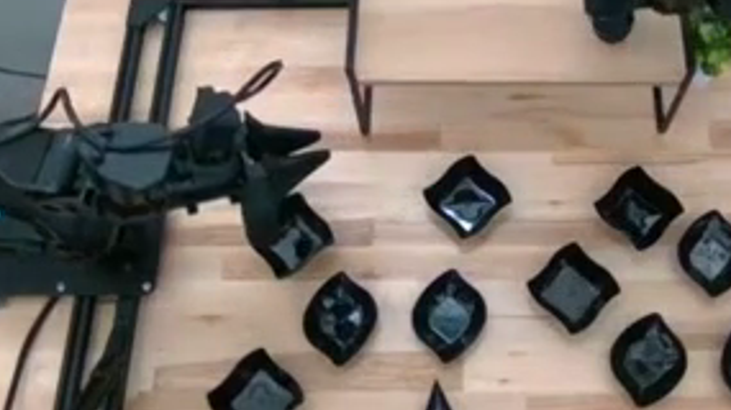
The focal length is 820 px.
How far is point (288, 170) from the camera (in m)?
0.810
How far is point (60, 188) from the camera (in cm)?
73.6
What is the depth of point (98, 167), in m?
0.682
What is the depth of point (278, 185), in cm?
81.3
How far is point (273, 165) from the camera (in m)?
0.786
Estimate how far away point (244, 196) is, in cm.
74.8
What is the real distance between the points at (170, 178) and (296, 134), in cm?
13.4
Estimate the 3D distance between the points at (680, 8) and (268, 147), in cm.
44.5
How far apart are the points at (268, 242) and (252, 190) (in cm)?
5.4
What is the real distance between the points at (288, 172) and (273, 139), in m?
0.047
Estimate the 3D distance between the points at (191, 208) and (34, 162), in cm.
14.4
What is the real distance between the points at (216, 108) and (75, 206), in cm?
15.1
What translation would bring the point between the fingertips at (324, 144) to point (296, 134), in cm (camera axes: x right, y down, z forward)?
-2.9, -1.1, -0.2
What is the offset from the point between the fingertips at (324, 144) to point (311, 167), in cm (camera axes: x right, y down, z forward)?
-1.0, 2.3, -2.0
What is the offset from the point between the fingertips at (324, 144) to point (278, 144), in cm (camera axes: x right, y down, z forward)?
-4.8, 0.0, 0.0
